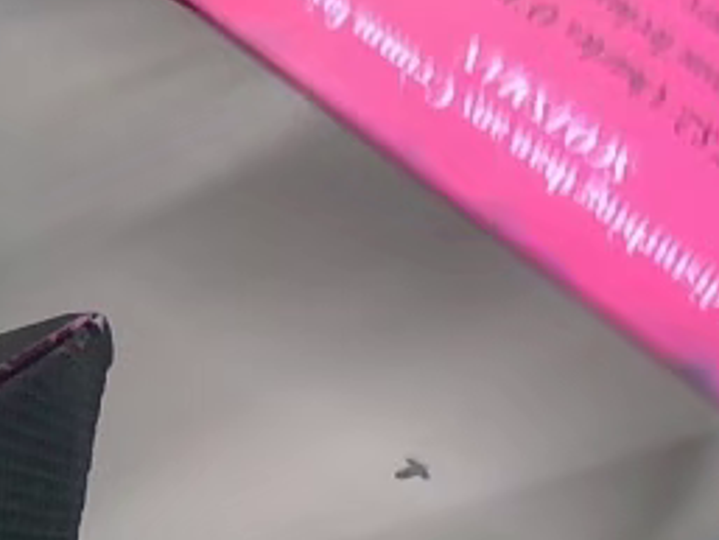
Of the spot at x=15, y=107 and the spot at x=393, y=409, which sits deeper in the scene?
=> spot at x=15, y=107
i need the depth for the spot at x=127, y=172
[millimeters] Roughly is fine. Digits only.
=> 340
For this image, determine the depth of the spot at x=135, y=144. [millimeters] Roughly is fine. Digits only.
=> 350
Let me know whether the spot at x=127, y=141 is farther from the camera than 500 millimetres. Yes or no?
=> No
